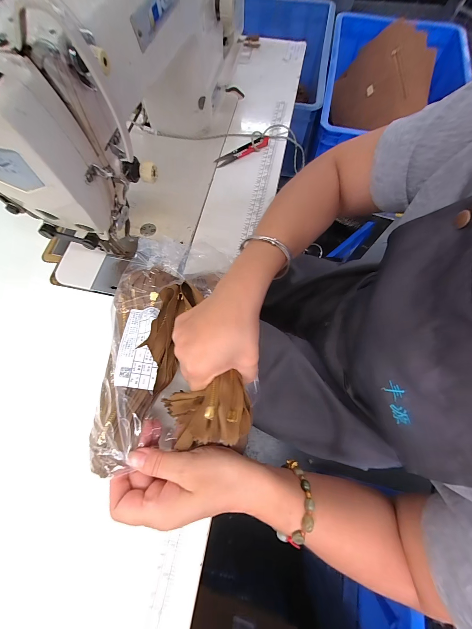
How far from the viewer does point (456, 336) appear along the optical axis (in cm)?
18.5

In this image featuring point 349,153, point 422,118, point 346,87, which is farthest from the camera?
point 346,87

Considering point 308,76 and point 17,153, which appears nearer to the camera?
point 17,153

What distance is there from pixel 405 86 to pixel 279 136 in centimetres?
45.1

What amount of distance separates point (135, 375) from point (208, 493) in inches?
5.19

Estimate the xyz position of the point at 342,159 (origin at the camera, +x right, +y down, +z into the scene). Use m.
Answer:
(0.128, -0.186, 0.290)

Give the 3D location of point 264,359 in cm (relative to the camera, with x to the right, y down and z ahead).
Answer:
(4.6, 7.2, 38.6)

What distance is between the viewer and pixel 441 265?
0.684 feet

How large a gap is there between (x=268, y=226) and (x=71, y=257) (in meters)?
0.289

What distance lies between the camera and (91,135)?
0.669 feet

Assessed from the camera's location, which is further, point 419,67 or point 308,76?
point 308,76

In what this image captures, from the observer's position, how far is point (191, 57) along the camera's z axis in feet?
1.087

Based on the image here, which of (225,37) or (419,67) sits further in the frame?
(419,67)

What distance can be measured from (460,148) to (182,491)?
373 mm

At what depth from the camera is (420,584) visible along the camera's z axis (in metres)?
0.232

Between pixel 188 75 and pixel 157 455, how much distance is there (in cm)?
49.1

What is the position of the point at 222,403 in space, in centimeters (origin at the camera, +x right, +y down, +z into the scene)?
(-1.2, 8.2, 22.2)

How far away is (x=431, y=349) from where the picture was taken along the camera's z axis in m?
0.205

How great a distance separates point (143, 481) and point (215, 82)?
2.061 feet

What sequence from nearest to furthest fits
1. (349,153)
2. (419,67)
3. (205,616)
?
(349,153) < (205,616) < (419,67)

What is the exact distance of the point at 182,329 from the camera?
0.245 meters

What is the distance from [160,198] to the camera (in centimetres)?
39.8
